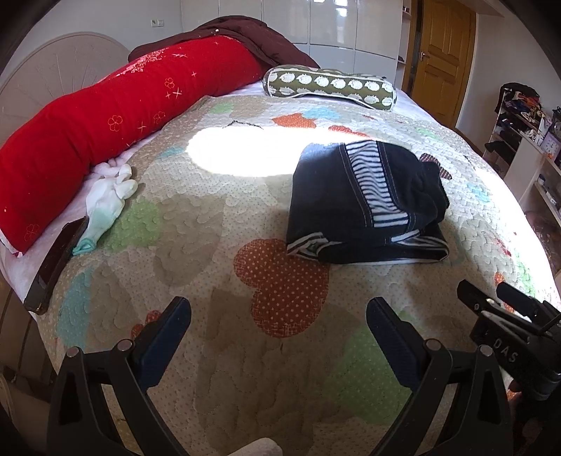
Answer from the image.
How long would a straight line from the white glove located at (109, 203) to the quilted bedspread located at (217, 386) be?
25.0 centimetres

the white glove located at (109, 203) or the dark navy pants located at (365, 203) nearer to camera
the dark navy pants

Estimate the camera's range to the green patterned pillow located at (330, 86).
51.2 centimetres

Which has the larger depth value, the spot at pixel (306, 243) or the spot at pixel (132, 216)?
the spot at pixel (132, 216)

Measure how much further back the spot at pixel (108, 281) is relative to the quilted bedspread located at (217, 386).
4.5 centimetres

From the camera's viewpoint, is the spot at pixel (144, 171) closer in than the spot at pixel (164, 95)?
yep

